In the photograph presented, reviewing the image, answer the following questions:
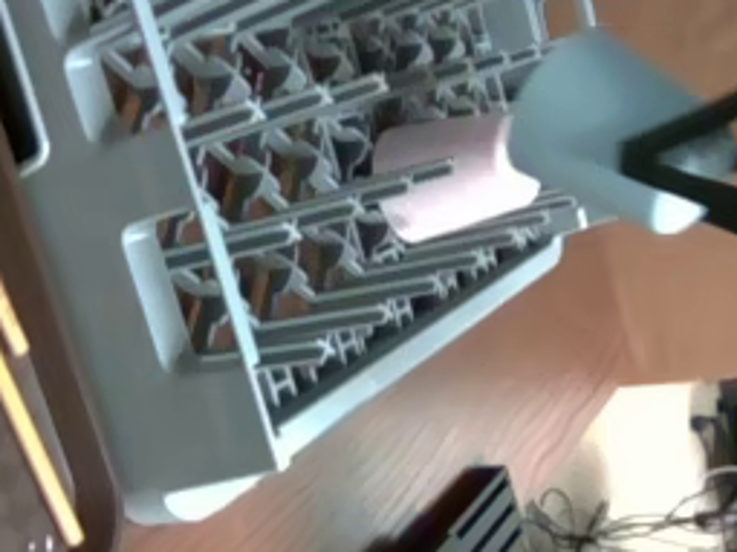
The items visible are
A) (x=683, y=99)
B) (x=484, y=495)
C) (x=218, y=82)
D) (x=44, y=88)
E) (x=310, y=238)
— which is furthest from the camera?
(x=484, y=495)

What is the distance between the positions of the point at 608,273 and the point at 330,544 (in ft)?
1.762

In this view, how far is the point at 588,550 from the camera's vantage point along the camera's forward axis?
107.31 inches

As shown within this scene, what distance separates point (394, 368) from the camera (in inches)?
22.43

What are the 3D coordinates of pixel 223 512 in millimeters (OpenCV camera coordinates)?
(-74, 121, 470)

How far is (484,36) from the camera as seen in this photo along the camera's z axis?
2.424 feet

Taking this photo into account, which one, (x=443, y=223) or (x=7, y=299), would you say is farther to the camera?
(x=443, y=223)

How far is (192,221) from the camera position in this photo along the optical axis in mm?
370

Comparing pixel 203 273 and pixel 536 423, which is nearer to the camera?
pixel 203 273

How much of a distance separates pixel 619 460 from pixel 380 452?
2.583 metres

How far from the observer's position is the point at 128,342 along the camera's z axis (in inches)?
15.06

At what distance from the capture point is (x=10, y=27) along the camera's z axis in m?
0.368

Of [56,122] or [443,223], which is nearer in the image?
[56,122]

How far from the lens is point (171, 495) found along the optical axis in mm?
400

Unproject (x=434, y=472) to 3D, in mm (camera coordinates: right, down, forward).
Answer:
(45, 136, 643)

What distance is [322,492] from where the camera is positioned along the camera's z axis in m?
0.540

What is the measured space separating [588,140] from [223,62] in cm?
19.4

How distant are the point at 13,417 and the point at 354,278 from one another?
0.249 meters

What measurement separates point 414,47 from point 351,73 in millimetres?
85

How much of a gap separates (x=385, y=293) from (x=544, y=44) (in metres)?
0.302

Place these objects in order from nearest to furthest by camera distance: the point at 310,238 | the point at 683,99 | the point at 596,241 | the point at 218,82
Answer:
the point at 683,99 → the point at 218,82 → the point at 310,238 → the point at 596,241

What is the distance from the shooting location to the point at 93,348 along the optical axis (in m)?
0.392

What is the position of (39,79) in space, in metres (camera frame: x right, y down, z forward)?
(-0.130, -0.077, 0.368)
